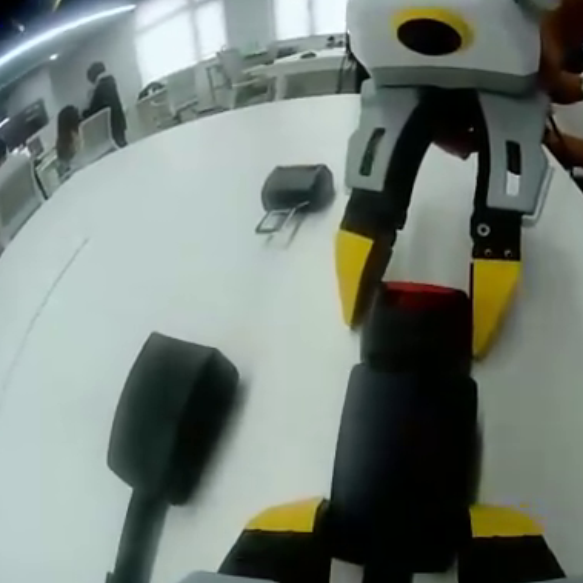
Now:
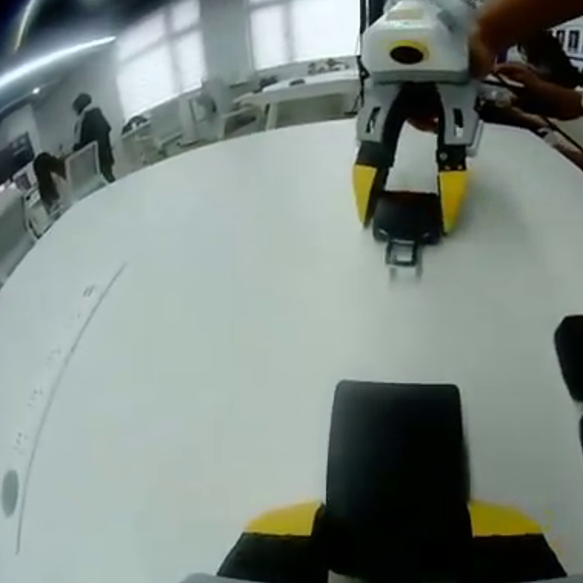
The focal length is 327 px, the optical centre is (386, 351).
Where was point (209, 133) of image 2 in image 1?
[225, 100]
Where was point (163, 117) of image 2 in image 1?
[180, 84]
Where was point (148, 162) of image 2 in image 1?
[160, 127]
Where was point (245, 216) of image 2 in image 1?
[185, 190]
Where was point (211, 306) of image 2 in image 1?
[131, 270]
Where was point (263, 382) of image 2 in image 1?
[140, 329]
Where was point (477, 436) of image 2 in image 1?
[265, 389]
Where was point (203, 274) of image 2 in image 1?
[136, 243]
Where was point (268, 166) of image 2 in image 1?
[226, 143]
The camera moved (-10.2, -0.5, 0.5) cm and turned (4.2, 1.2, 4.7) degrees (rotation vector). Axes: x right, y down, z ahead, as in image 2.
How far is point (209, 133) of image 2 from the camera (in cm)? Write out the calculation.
Same point in image 1: (225, 100)
Lens distortion: too large to triangulate
Estimated depth ≈ 287.4 cm
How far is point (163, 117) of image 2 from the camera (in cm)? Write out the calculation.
Same point in image 1: (180, 84)
Lens distortion: too large to triangulate
Estimated depth ≈ 265.9 cm
